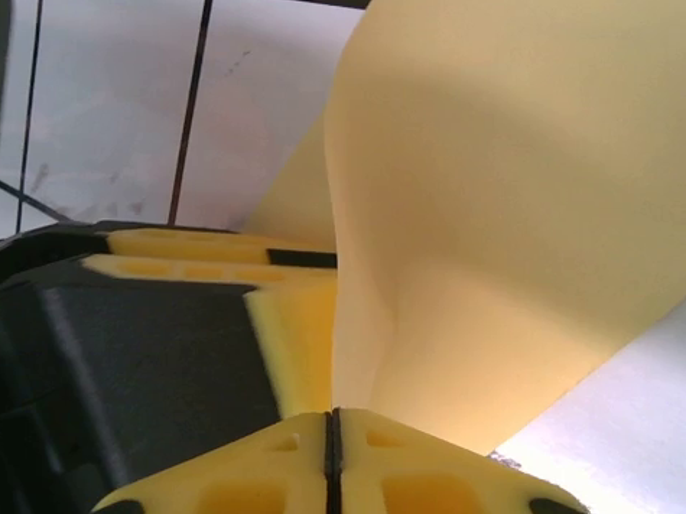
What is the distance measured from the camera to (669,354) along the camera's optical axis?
0.393ft

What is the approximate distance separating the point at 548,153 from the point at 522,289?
0.03 metres

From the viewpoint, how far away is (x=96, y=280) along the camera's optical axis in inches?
4.03

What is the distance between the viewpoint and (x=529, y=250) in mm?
132

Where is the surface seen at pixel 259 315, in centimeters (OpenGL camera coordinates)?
(-1.5, -1.1, -10.5)

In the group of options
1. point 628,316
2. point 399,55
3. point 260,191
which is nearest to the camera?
point 628,316

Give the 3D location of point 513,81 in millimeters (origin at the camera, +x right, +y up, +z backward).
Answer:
(39, 40, -129)

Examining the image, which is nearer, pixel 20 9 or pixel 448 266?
pixel 448 266

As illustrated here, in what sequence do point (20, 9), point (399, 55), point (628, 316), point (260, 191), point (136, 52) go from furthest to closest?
point (20, 9)
point (136, 52)
point (260, 191)
point (399, 55)
point (628, 316)

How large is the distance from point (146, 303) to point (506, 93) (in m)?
0.09

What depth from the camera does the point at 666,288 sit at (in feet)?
0.39

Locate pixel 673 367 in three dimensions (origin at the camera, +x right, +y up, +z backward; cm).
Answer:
(6.8, -2.3, -12.0)

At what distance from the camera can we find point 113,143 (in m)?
0.21

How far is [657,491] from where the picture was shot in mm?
124

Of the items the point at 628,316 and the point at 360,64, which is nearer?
the point at 628,316

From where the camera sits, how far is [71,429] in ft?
0.34

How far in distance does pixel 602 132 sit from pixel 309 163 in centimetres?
7.7

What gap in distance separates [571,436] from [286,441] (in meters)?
0.08

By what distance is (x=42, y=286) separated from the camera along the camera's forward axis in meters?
0.10

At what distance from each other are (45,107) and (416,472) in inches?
9.02

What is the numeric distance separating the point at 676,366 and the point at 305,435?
3.24 inches

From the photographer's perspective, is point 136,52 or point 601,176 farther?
point 136,52

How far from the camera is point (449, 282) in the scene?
0.469 feet
